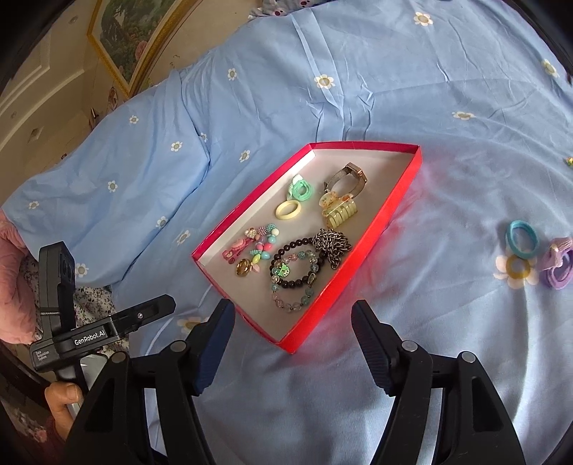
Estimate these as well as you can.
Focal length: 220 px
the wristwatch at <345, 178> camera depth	11.6 inches
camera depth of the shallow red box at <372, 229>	7.3 inches
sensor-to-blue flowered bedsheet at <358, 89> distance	15.5 inches
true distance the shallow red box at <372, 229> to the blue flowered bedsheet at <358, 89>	16.0 inches
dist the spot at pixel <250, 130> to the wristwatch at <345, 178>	17.9 inches
